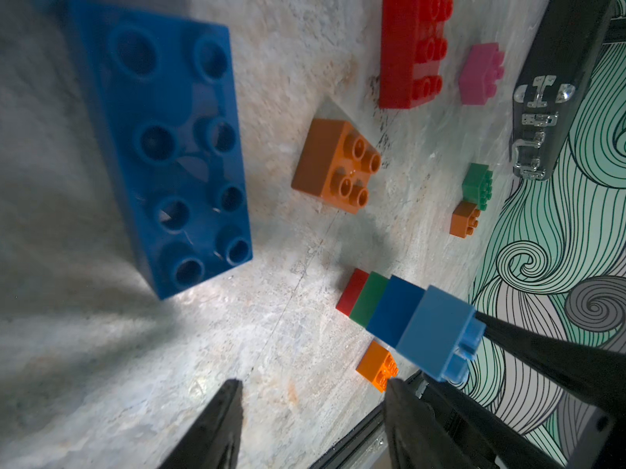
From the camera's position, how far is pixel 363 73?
13.9 cm

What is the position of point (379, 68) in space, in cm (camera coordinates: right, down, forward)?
(3.7, -8.6, 14.7)

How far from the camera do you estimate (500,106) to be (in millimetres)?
356

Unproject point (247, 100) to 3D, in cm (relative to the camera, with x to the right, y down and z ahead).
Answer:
(-2.4, -4.6, 9.7)

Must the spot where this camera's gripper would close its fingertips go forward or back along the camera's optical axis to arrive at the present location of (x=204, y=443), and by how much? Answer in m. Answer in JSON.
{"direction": "back", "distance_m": 0.030}

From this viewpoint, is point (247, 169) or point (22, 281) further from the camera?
point (247, 169)

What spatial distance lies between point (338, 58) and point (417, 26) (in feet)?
0.141

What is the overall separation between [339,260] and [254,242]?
7.4 cm

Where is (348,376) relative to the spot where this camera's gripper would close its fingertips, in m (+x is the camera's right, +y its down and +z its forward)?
(0.033, 0.074, 0.152)

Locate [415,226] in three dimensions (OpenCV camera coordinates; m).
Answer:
(0.102, -0.007, 0.260)

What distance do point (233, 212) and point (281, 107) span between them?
0.173 ft

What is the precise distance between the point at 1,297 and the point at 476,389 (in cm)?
90.6

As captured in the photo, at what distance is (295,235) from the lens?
13.7cm

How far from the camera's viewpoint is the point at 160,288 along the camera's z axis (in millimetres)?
74

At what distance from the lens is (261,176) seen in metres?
0.111

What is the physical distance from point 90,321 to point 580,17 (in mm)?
580

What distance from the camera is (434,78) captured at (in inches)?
5.88

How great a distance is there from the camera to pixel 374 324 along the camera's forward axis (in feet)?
0.480

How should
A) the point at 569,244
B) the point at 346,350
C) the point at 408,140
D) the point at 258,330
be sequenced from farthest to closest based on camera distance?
the point at 569,244 → the point at 346,350 → the point at 408,140 → the point at 258,330

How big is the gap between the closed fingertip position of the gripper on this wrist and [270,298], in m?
0.052

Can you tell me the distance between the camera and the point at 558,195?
637 millimetres

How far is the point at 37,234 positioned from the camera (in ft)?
0.218

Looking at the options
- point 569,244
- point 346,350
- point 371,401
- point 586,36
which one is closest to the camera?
point 346,350

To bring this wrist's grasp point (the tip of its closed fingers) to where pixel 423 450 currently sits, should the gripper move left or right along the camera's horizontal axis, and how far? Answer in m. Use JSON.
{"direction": "right", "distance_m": 0.027}

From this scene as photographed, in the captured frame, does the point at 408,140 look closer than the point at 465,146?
Yes

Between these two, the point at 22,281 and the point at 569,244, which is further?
the point at 569,244

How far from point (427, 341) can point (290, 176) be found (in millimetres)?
93
